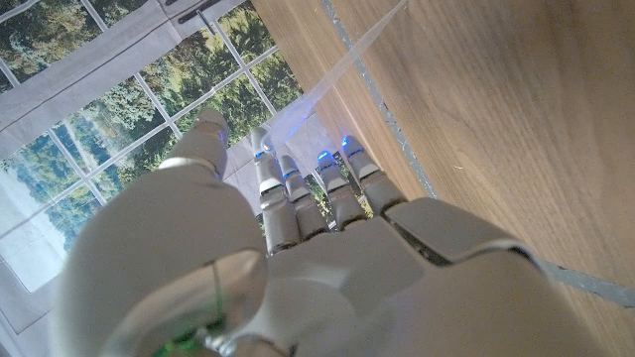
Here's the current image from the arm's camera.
From the lens, the point at <549, 56> is about 11.7 cm away.
The camera is separated from the point at <399, 144> by 28.4 cm.
Between the point at <540, 189> and the point at <460, 194>, the one that lies farther from the camera is the point at <460, 194>.
The point at <263, 106> has a depth from the camera of 50.5 cm.
